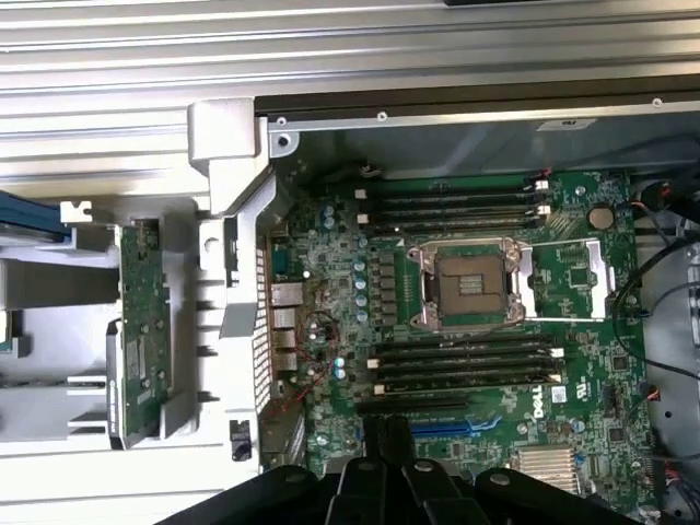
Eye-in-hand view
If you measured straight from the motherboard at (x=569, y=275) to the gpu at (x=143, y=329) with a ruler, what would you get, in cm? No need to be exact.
About 34cm.

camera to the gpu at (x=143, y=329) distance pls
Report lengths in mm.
Approximately 317mm.

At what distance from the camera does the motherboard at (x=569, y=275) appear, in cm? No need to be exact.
I'd estimate 36cm.

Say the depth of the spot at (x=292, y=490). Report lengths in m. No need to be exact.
It's about 0.09m away.

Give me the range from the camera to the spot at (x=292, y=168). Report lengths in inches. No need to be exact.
Estimated at 11in.

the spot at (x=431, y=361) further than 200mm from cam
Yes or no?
yes

